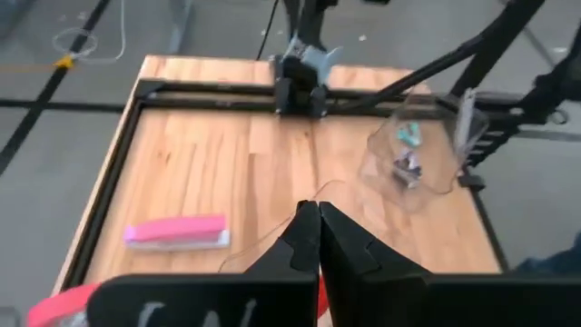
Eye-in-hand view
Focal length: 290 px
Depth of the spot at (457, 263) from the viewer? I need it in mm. 540 mm.
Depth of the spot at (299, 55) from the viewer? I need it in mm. 577 mm.
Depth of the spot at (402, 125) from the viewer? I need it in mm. 697 mm.
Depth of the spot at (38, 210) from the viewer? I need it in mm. 1366 mm.
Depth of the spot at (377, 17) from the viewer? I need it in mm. 2534 mm.
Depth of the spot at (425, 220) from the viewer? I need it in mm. 583 mm.
